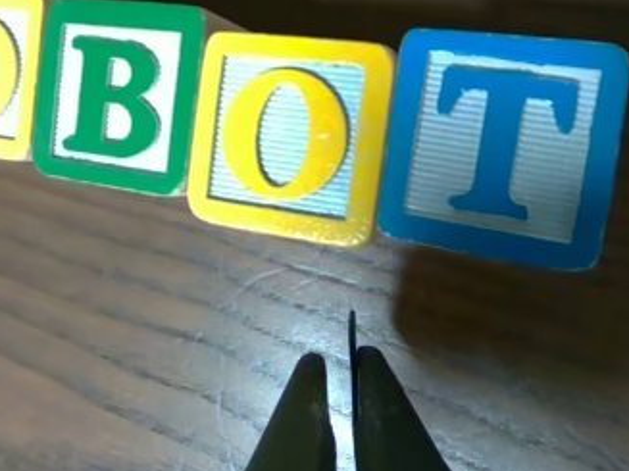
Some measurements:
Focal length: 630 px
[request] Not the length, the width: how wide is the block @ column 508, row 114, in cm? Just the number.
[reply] 3.0
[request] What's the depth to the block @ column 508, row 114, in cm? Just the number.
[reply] 8.5
